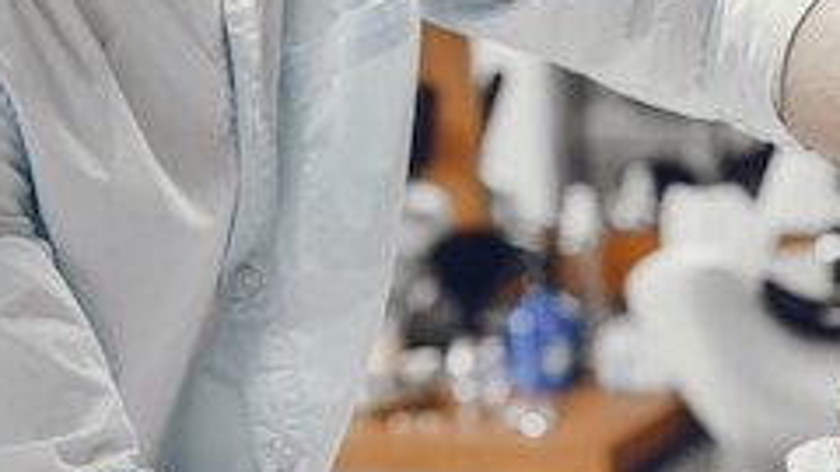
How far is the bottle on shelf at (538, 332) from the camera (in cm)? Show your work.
Edges: (543, 231), (543, 432)
Physical size: about 25.4 cm
Size in the image = 432 - 231 = 201 px
Focal length: about 2230 px
Distance from the camera = focal length * physical size / size in the image = 2230 * 25.4 / 201 = 281.8 cm
